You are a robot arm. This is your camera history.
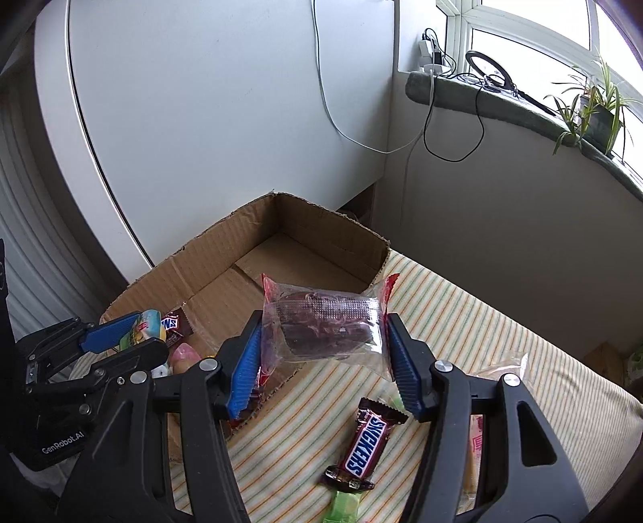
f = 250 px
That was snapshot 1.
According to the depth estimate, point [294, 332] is nine centimetres from the camera.
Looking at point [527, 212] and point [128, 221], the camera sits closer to point [128, 221].
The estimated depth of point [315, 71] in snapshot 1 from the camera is thirty-two centimetres.
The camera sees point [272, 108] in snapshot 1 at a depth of thirty centimetres.
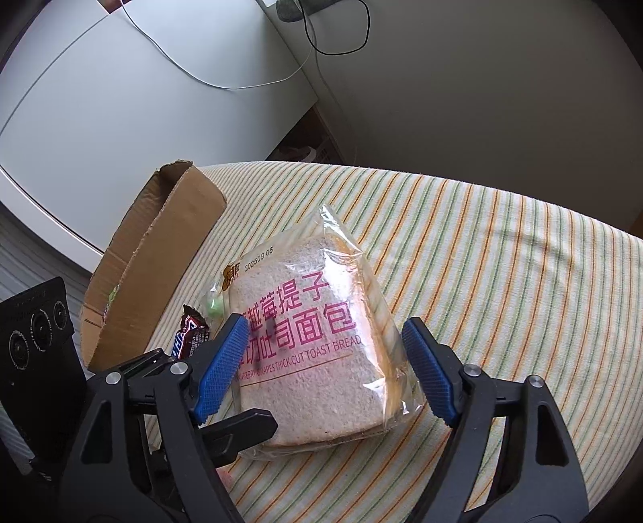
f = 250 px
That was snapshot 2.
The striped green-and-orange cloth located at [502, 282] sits ten centimetres from the camera.
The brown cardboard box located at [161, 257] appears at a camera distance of twenty centimetres.
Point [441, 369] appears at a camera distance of seven centimetres.
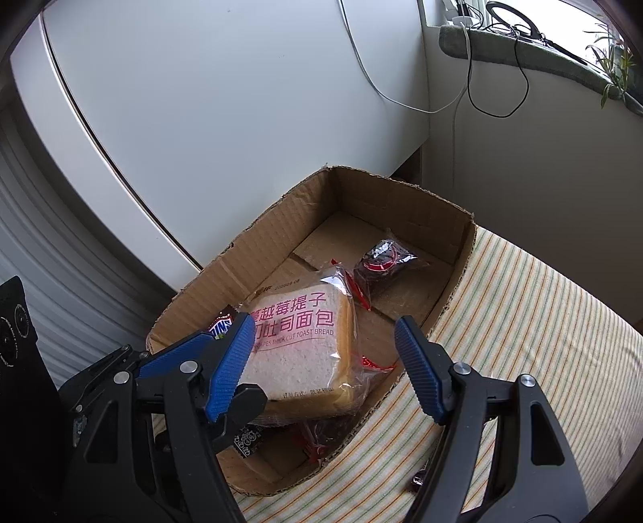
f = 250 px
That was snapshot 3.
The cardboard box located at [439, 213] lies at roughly nineteen centimetres from the camera.
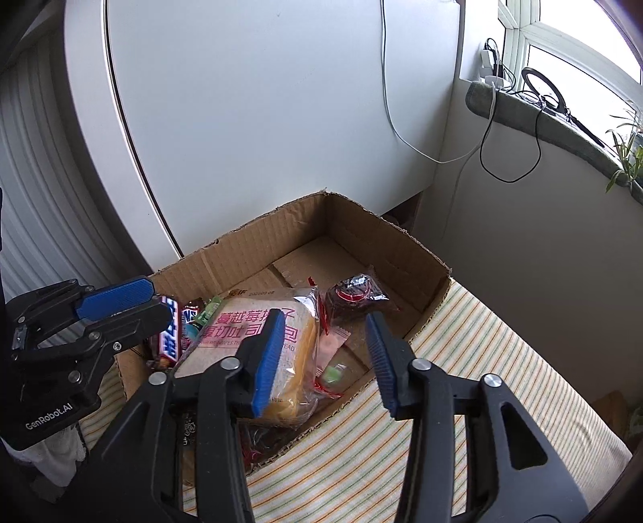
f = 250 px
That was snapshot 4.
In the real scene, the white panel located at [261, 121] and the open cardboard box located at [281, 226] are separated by twelve centimetres, point to point.
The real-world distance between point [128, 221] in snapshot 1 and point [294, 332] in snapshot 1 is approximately twenty-five centimetres.
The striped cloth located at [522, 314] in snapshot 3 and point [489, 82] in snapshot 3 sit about forty-eight centimetres from each other.
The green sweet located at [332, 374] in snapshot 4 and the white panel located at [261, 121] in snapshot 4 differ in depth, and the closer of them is the green sweet.
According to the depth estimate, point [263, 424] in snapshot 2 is eight centimetres from the camera.
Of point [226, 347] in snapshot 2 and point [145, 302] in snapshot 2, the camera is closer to point [226, 347] in snapshot 2.
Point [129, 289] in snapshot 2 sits seventeen centimetres from the camera.
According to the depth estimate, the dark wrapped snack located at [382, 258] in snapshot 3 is nineteen centimetres from the camera.
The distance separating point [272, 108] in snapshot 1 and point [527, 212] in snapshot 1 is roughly fifty-seven centimetres.
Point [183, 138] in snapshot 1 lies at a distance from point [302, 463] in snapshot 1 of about thirty-four centimetres.
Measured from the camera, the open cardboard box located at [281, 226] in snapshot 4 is twenty-five centimetres away.
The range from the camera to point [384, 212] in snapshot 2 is sixteen centimetres.
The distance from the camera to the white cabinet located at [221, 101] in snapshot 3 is twenty centimetres.
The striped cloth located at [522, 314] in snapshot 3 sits sixteen centimetres from the camera.
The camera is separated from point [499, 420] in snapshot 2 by seven centimetres.
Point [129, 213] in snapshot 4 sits nineteen centimetres from the camera.
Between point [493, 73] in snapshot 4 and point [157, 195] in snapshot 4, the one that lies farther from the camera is point [493, 73] in snapshot 4.
